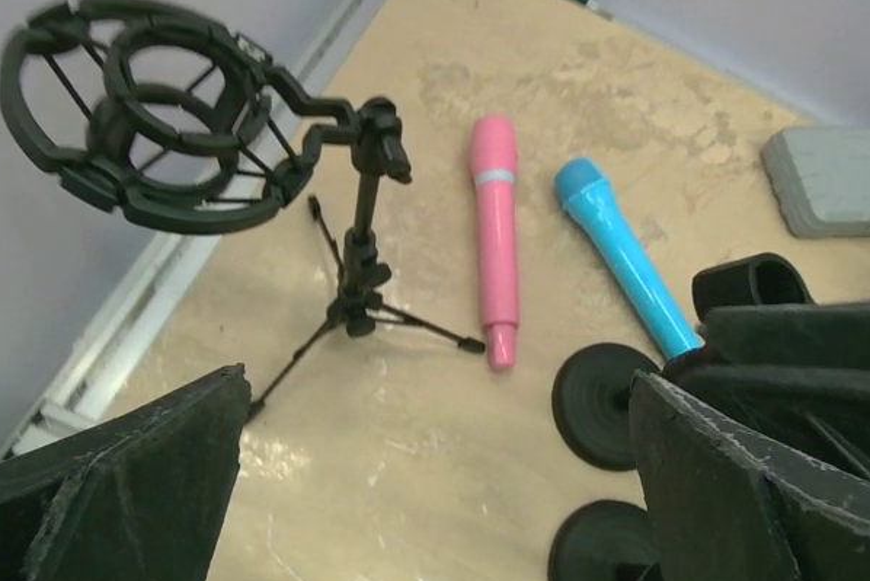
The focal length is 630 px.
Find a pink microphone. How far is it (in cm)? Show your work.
Position in the image: (495, 236)
Endpoints: (493, 115), (495, 370)
Apparent span = sqrt((495 - 493)^2 + (370 - 115)^2) = 255 px
Physical span ≈ 23.5 cm
Depth = focal length * physical span / apparent span = 630 * 23.5 / 255 = 58.1 cm
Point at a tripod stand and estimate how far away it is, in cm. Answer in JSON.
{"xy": [361, 236], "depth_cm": 36.6}
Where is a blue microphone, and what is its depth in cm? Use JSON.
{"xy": [619, 257], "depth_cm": 56.7}
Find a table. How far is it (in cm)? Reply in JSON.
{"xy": [459, 70], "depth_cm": 64.5}
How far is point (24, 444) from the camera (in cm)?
44.7
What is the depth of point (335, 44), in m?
0.633
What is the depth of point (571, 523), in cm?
48.7
